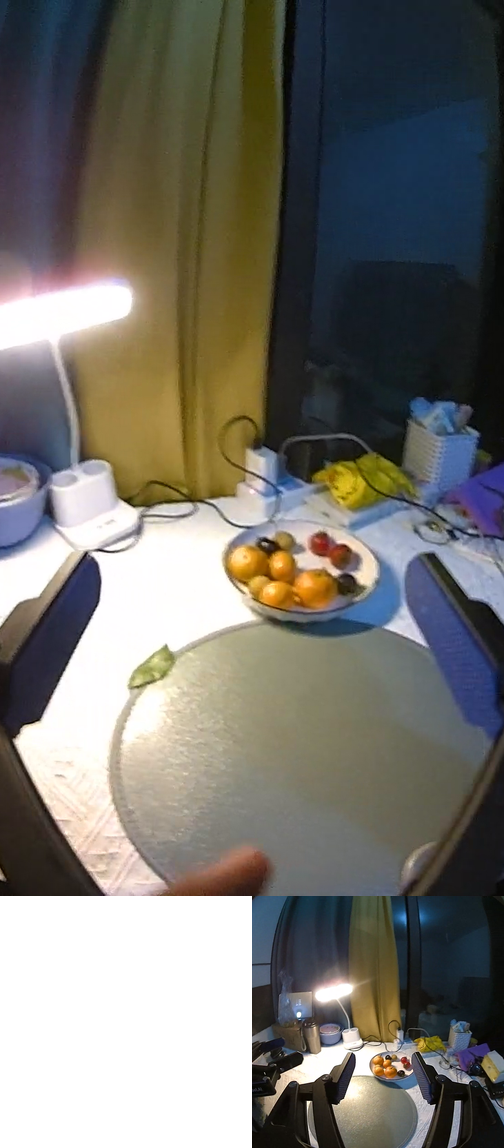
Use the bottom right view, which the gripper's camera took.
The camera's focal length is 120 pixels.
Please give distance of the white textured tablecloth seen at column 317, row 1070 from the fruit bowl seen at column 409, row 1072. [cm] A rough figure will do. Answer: roughly 37 cm
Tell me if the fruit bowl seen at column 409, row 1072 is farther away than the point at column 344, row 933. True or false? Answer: False.
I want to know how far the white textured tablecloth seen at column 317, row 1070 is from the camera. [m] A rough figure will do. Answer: Approximately 0.42 m.
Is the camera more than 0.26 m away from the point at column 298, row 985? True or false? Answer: True.
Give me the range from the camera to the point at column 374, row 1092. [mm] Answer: 338 mm.
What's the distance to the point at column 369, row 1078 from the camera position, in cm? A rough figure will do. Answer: 40 cm, roughly.
